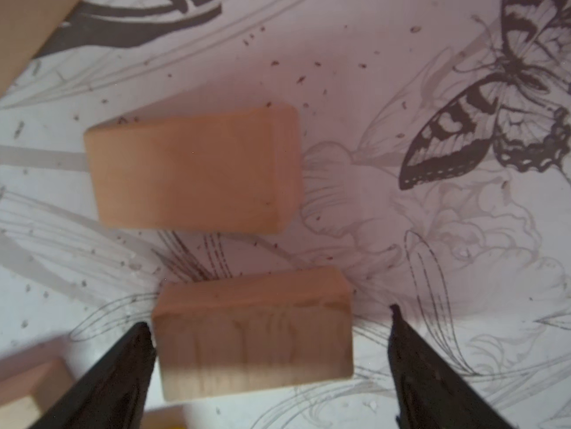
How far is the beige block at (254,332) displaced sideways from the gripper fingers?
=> 5 mm left
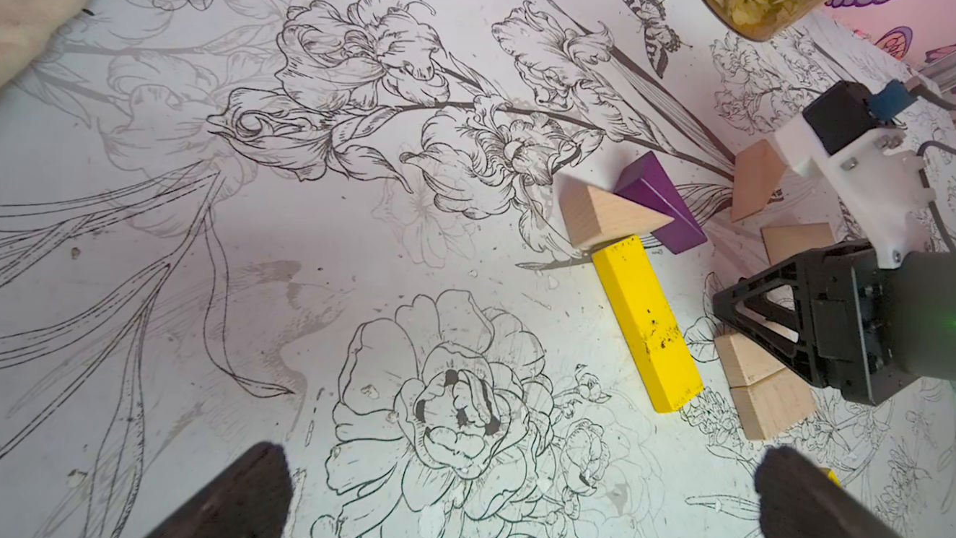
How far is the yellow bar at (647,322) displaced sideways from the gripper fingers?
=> 68 mm right
